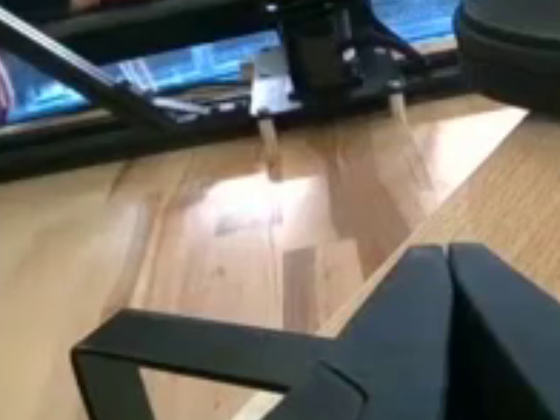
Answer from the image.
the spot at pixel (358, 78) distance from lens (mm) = 773
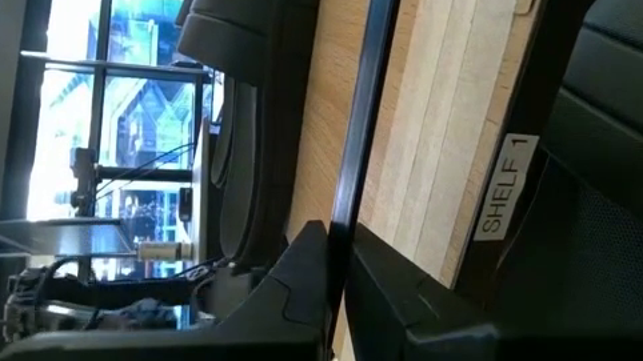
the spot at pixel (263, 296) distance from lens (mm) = 68
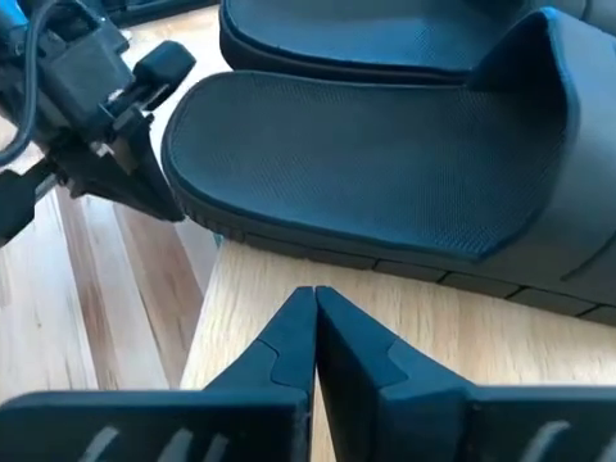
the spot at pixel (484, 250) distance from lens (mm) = 145
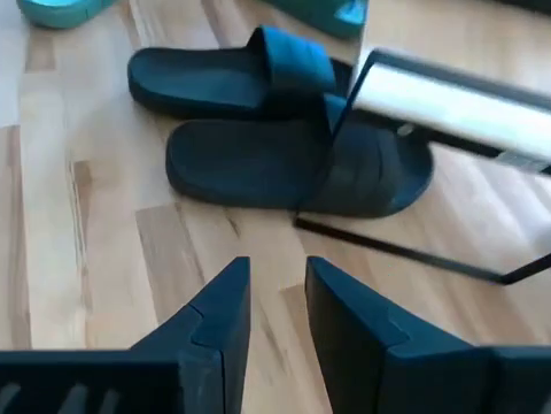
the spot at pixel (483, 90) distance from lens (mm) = 194
